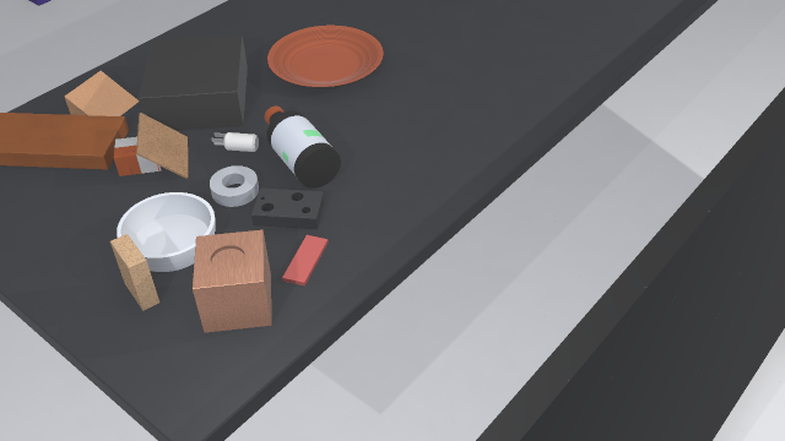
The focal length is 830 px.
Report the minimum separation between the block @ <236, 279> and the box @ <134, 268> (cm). 6
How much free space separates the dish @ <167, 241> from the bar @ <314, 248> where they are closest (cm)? 11
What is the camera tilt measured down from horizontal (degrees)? 43
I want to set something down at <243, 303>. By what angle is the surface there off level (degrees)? 90
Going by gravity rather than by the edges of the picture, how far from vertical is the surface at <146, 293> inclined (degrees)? 0
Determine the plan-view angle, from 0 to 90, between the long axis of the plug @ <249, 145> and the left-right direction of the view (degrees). 8
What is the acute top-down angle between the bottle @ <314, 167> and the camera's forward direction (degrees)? 30
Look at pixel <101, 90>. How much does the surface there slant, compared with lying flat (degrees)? 29
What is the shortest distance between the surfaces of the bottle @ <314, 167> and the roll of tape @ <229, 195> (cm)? 4
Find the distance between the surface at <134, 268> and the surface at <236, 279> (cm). 12
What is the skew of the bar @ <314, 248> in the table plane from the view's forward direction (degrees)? 19
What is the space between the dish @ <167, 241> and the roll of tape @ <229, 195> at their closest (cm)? 3
